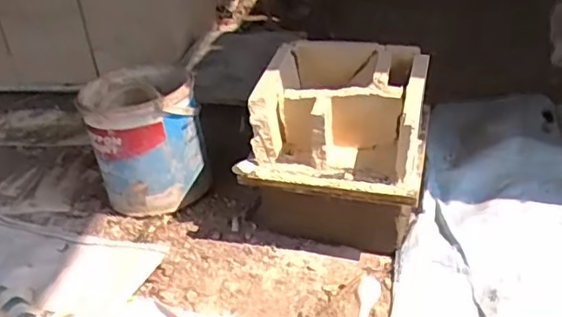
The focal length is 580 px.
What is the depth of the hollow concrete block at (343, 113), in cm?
82.5
